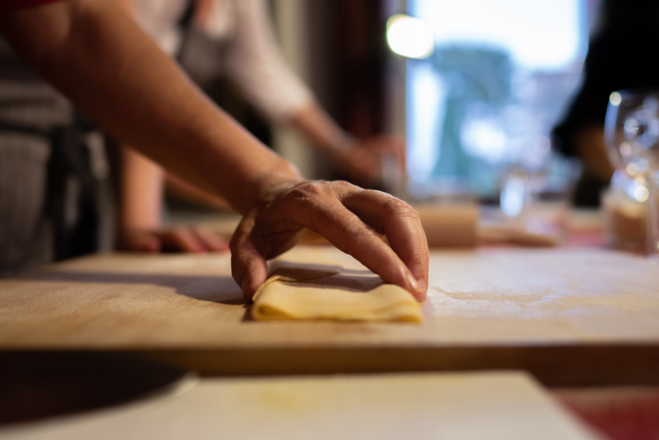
depth reading for the folded pasta dough @ (x=331, y=296) (centimetres) = 42.2
